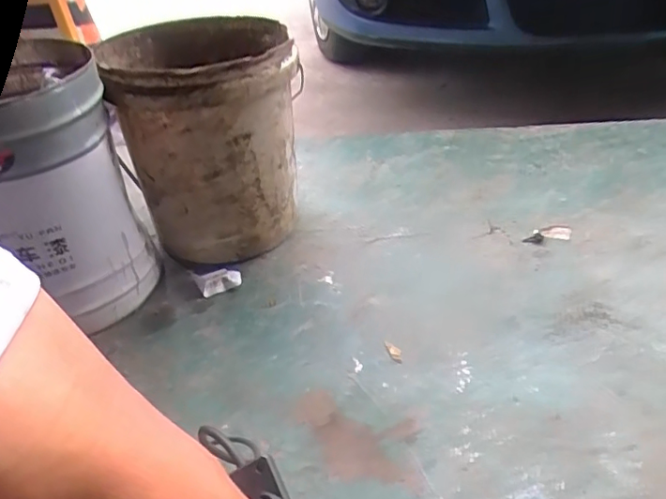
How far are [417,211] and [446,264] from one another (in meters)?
0.150

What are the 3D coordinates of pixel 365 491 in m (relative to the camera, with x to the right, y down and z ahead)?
(0.033, 0.250, 0.575)

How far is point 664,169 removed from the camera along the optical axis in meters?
1.013

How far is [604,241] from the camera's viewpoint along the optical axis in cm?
88.7

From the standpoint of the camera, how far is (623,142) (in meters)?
1.030

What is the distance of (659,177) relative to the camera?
100.5 centimetres

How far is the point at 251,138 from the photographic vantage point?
0.749 metres

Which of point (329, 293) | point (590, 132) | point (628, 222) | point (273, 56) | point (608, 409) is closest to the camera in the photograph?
point (608, 409)

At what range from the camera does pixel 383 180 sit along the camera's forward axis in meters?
1.060

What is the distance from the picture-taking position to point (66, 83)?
23.68 inches

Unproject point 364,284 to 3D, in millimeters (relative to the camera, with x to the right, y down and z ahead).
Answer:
(46, 52, 816)

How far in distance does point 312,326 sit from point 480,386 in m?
0.237

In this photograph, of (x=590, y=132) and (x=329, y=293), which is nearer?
(x=329, y=293)

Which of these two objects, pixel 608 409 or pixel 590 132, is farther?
pixel 590 132

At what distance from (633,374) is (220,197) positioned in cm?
57.9

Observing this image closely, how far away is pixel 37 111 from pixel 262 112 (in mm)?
267

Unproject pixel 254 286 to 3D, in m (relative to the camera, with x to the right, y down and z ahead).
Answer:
(-0.118, 0.056, 0.832)

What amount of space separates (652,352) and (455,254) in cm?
28.7

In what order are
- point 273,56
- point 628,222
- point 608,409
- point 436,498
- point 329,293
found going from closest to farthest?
point 436,498 → point 608,409 → point 273,56 → point 329,293 → point 628,222

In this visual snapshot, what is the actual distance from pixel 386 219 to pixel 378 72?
2.276 ft

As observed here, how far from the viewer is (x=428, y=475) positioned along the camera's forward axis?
570mm

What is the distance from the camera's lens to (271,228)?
2.869 ft

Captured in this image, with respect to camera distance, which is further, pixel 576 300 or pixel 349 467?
pixel 576 300
